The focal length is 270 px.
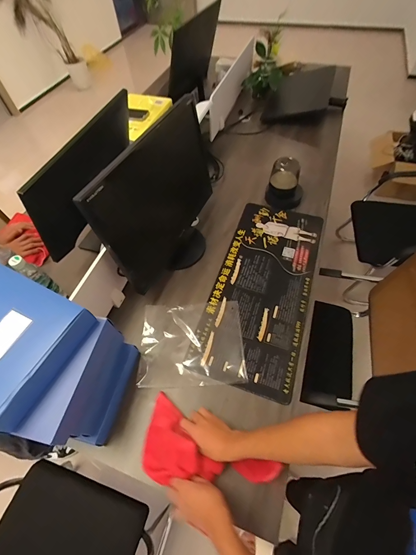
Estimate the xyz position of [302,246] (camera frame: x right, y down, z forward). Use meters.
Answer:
(0.330, -0.107, 0.937)

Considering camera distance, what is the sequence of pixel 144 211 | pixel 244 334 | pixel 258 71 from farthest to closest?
1. pixel 258 71
2. pixel 144 211
3. pixel 244 334

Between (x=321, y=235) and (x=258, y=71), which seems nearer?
(x=321, y=235)

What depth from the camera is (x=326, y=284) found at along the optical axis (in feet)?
4.91

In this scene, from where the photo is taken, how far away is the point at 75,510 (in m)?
0.87

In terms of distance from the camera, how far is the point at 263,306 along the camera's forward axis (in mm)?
812

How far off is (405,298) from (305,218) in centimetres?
46.6

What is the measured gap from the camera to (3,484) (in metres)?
0.85

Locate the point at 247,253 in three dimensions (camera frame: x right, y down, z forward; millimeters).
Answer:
(136, -82, 928)

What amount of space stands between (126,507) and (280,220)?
42.81 inches

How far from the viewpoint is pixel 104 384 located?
664mm

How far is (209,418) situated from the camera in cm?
61.2

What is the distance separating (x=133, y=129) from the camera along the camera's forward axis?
1.07 m

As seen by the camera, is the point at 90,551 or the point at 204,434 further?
the point at 90,551

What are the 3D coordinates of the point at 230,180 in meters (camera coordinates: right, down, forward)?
(0.113, -0.492, 1.360)

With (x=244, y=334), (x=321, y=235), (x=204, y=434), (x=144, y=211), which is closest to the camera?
(x=204, y=434)

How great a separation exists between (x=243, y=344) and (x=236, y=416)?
182 mm

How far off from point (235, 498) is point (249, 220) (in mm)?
822

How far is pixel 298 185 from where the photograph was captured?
1.04 meters

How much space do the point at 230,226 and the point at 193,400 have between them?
613mm

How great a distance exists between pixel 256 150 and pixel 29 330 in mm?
1201

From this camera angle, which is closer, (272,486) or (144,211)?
(272,486)

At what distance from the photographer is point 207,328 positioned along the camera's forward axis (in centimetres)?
79.2
